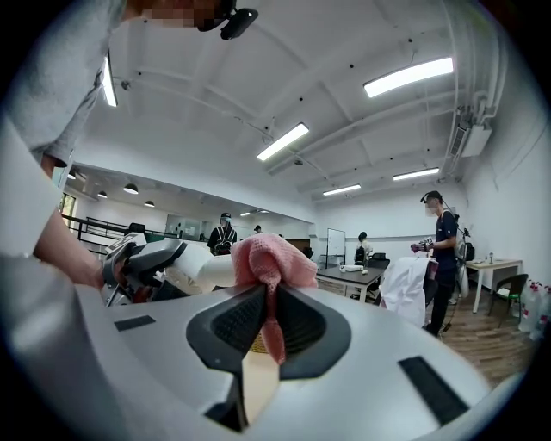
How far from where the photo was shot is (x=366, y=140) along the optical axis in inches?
95.81

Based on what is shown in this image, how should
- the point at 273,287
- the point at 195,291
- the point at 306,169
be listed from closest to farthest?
the point at 273,287, the point at 195,291, the point at 306,169

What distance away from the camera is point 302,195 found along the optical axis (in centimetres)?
527.7

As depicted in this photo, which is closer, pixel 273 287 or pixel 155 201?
pixel 273 287

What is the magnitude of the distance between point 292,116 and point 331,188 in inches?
116.59

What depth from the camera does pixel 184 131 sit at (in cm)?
256.7

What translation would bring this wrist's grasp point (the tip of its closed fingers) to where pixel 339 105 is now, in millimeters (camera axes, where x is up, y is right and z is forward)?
(2223, 1251, 1766)

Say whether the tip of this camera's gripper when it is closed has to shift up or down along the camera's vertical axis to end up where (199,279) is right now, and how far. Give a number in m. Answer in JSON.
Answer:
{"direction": "down", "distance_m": 0.021}

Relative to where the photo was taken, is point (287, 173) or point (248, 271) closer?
point (248, 271)

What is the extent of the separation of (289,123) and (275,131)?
0.419 meters

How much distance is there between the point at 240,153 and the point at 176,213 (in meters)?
2.951

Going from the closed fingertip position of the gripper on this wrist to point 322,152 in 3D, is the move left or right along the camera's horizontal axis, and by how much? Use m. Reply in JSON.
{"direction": "right", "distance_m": 1.232}

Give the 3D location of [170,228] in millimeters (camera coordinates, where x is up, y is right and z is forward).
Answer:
(-349, -3558, 3713)

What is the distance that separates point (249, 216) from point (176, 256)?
17.983 ft

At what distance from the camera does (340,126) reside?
2374 millimetres

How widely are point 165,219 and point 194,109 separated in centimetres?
357.9

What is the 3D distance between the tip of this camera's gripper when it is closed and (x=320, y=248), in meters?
5.731

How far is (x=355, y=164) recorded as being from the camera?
3374 mm

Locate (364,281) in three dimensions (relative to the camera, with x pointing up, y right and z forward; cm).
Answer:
(-73.8, 105.4, 126.3)

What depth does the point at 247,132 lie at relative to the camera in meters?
2.807

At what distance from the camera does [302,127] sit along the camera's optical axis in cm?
176.0

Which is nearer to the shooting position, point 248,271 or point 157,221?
point 248,271

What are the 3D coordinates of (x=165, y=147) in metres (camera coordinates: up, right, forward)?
(1.693, -2.608, 2.335)

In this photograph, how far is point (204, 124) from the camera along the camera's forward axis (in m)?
2.511

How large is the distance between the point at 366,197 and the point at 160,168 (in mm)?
6388

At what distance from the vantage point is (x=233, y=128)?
270.3cm

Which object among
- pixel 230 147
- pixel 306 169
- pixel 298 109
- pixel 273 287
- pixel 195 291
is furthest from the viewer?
pixel 306 169
